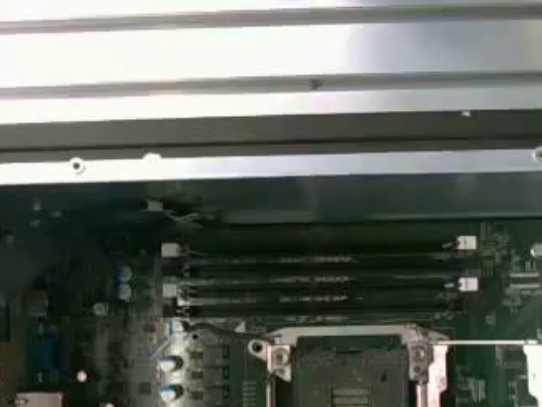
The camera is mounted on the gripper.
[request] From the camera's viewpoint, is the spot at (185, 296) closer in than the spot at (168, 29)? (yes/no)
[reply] Yes
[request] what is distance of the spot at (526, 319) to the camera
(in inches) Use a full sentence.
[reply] The camera is separated from the spot at (526, 319) by 13 inches.
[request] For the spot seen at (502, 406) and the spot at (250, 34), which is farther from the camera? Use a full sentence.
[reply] Seen from the camera, of the spot seen at (502, 406) and the spot at (250, 34) the further one is the spot at (250, 34).
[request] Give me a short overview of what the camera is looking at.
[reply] The camera is looking at a circuit board inside what seems to be a metal computer case. Long dark slots with pale end clips run across the board, with part of a metal-framed square socket below them. Shiny ridged metal fills the upper part of the view, and the left side of the board is in shadow.
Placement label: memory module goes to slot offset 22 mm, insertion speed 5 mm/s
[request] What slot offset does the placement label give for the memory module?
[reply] 22 mm
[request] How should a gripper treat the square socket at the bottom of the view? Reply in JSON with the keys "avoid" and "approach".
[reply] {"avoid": "touching or pressing on the middle of the socket", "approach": "move in slowly from above and only make contact with the metal frame"}
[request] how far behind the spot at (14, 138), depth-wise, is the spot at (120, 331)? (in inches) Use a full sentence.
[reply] The range offset of the spot at (120, 331) beyond the spot at (14, 138) is 5 inches.
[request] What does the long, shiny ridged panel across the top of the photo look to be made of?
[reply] Bare, silvery metal
